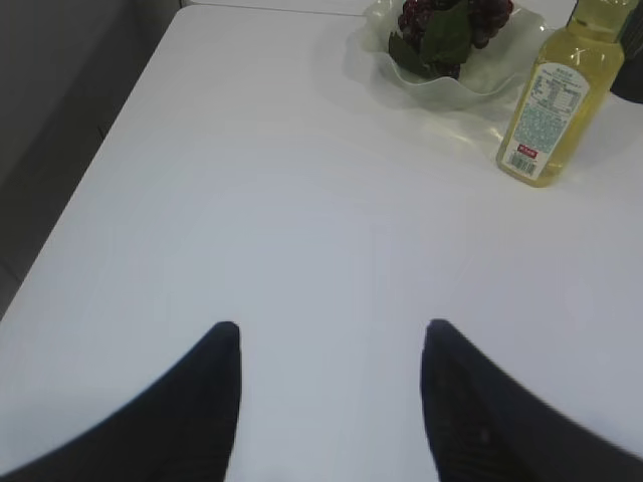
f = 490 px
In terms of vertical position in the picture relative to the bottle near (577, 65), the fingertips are further down.
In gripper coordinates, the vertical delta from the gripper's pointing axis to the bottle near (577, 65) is 53 millimeters up.
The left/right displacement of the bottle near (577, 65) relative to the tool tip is 191 millimeters to the right.
